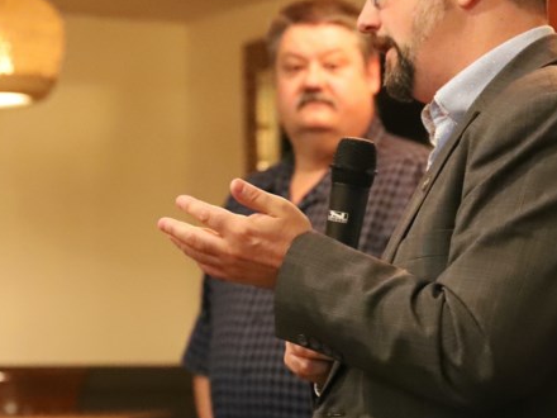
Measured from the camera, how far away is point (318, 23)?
9.18 ft

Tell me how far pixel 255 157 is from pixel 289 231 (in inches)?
198

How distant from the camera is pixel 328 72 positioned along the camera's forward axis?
278cm

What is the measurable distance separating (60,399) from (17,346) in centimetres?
169

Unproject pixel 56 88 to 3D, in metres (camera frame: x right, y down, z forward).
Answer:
(-1.04, -0.57, 6.83)

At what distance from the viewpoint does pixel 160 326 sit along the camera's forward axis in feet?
23.1

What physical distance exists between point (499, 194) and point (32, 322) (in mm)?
5361

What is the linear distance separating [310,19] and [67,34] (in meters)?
4.20

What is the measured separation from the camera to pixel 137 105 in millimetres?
7061

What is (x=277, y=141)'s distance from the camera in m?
6.42

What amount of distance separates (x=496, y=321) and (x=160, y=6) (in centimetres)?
547

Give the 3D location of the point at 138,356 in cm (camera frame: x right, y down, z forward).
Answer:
(-66, 70, 698)

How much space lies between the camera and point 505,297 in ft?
4.68

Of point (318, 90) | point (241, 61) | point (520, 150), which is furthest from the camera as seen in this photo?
point (241, 61)

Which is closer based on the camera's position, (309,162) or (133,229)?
(309,162)

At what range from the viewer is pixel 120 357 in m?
6.94

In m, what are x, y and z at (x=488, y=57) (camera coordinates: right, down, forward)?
(0.22, -0.16, 1.61)

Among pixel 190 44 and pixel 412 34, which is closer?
pixel 412 34

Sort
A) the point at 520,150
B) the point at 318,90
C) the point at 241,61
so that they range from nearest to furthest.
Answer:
the point at 520,150
the point at 318,90
the point at 241,61

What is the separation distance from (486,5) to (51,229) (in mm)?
5292

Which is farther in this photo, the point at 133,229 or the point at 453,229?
the point at 133,229

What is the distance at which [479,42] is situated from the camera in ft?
5.33

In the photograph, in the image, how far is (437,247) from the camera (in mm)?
1548
